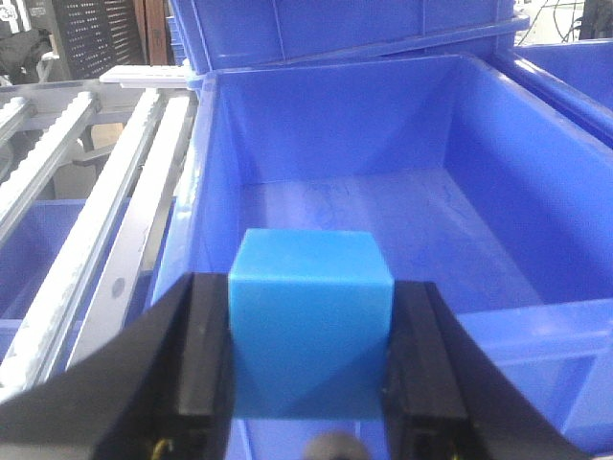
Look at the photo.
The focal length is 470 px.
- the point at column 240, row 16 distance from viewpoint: 0.600 m.
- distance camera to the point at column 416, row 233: 0.579 m.
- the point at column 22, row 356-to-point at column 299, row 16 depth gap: 0.147 m.
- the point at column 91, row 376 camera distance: 0.072 m.
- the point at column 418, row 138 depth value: 0.662 m.
